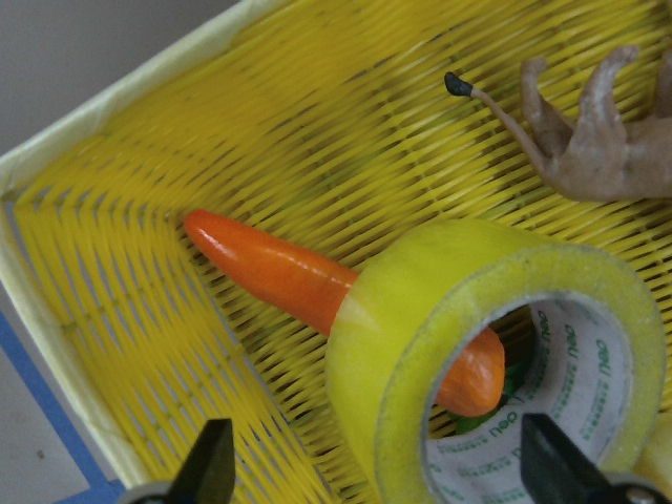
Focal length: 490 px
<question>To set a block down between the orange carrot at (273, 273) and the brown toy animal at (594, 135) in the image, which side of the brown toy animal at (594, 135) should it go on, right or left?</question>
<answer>left</answer>
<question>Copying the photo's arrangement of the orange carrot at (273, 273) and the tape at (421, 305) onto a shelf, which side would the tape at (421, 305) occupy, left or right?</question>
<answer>right</answer>
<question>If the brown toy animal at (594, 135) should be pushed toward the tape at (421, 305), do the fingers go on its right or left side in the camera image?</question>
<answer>right</answer>
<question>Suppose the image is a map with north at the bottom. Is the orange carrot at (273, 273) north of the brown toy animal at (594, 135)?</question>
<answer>yes</answer>
